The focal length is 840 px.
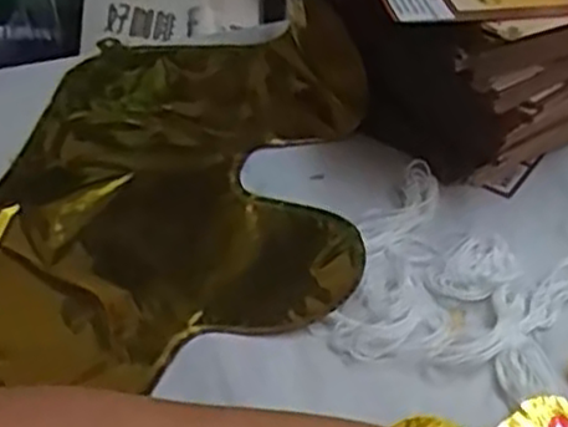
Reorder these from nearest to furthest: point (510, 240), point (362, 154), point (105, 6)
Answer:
point (510, 240)
point (362, 154)
point (105, 6)

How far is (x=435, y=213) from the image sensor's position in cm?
45.5

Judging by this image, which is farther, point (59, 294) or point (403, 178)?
point (403, 178)

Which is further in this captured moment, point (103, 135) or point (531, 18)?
point (103, 135)

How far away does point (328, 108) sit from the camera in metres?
0.520

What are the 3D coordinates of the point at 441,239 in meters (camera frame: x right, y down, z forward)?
(0.083, 0.014, 0.435)

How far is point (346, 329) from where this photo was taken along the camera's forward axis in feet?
1.261

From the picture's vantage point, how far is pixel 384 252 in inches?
16.93

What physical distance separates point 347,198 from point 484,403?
144 mm

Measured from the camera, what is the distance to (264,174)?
1.579ft

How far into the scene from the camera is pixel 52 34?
97.4cm

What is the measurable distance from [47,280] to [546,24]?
268 mm

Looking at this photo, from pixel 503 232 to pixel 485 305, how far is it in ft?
0.180

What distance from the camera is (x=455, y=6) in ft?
1.358

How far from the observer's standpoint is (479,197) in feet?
1.555

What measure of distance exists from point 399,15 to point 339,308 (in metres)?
0.144

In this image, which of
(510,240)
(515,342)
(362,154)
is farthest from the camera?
(362,154)

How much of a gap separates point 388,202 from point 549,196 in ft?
0.330

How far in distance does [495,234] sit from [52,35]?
685 millimetres

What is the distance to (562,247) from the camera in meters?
0.438

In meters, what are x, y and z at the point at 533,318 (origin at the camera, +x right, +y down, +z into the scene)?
(0.120, 0.050, 0.397)

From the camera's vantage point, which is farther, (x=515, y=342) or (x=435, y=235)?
(x=435, y=235)

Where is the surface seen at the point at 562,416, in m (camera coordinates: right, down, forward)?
(0.119, 0.087, 0.352)
